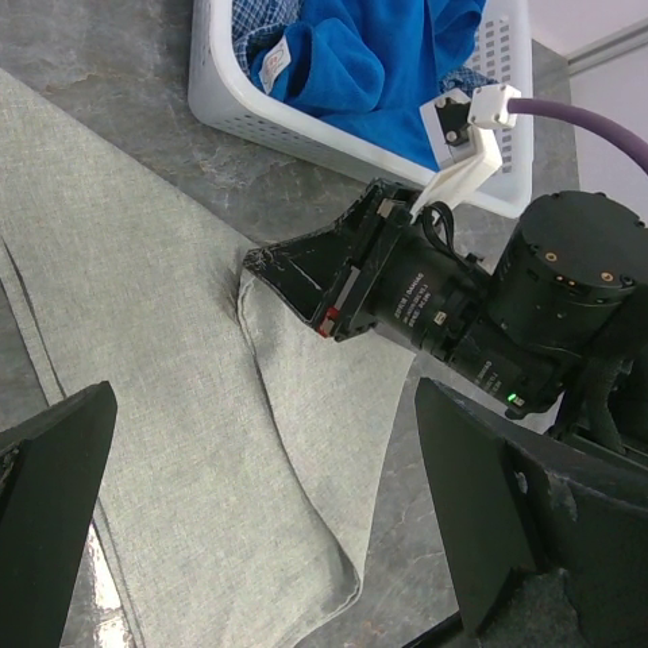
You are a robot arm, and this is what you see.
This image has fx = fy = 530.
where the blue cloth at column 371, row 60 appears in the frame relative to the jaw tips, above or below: Above.
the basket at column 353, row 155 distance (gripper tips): 24.8 cm.
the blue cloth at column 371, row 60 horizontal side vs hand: Right.
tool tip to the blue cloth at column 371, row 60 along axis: 31.6 cm.
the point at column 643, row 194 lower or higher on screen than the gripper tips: Higher.
